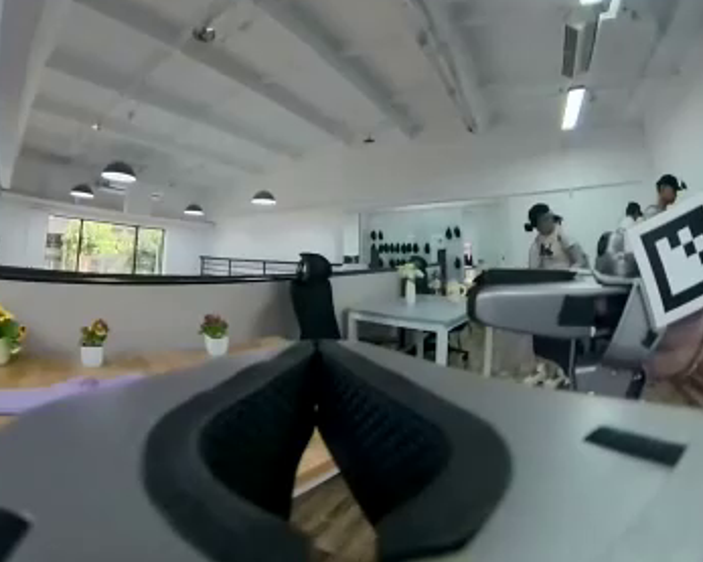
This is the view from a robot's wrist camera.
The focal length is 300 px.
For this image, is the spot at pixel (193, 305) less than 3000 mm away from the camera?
yes
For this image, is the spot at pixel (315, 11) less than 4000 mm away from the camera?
yes
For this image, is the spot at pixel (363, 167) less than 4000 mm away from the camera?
no
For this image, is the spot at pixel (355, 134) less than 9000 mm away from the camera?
yes
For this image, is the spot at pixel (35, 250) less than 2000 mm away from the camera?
no
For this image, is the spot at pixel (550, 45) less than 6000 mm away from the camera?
yes
